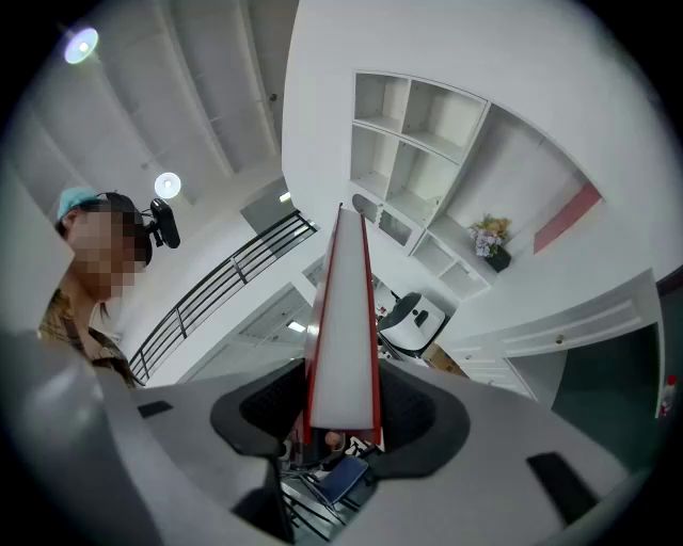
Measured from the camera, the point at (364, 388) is 8.6 centimetres away.
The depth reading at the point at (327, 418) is 7.1 centimetres.
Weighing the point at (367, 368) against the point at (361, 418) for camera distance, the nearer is the point at (361, 418).
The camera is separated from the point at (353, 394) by 8.3 centimetres.
